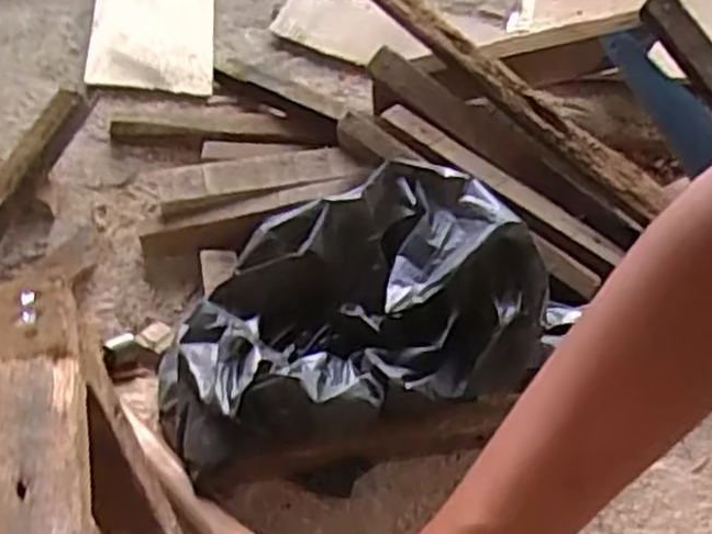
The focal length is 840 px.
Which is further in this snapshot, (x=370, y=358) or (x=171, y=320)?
(x=171, y=320)

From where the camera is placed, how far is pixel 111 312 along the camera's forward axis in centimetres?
69.2

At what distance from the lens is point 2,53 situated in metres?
0.940

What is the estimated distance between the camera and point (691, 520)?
53.2 centimetres

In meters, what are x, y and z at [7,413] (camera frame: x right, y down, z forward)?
(-0.095, 0.040, 0.235)

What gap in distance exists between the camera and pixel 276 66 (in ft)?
3.070

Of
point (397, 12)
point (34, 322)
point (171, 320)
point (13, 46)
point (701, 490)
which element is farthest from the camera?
point (13, 46)

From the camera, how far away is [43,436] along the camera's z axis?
0.755 feet

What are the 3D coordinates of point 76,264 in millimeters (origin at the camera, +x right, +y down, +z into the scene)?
(-228, -2, 697)

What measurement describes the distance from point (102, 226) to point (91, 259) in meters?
0.039

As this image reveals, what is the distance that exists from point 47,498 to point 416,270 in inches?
15.23

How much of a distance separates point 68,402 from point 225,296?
1.283ft

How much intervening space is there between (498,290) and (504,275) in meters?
0.013

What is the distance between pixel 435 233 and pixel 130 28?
1.716ft

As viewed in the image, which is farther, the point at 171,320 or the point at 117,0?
the point at 117,0

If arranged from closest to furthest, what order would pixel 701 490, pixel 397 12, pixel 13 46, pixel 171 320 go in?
1. pixel 701 490
2. pixel 171 320
3. pixel 397 12
4. pixel 13 46

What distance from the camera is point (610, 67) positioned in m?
0.813

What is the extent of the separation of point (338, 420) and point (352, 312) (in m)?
0.089

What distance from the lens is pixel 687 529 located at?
0.528 metres

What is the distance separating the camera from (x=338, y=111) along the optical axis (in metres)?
0.783

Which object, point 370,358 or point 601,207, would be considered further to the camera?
point 601,207

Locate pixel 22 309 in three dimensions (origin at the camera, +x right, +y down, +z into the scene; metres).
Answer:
(-0.102, 0.013, 0.261)

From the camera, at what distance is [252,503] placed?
56.4cm
